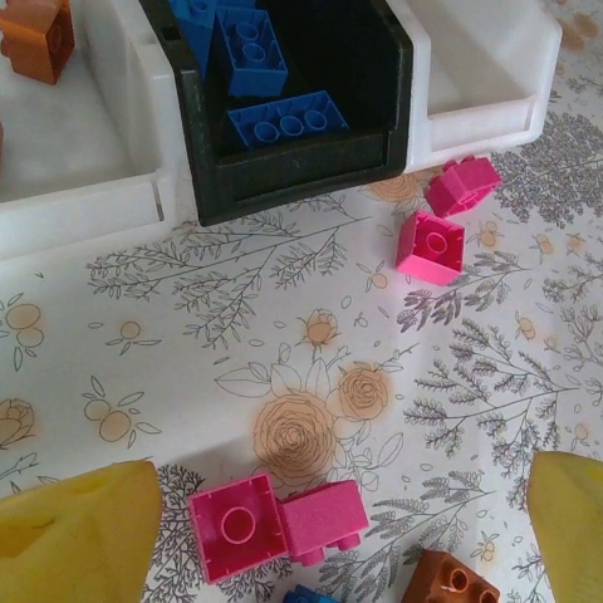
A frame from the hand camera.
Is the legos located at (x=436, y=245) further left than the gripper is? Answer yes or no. No.
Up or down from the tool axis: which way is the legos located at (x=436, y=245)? Move down.
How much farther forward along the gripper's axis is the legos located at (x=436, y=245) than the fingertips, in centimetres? The legos located at (x=436, y=245): 19.5 cm.
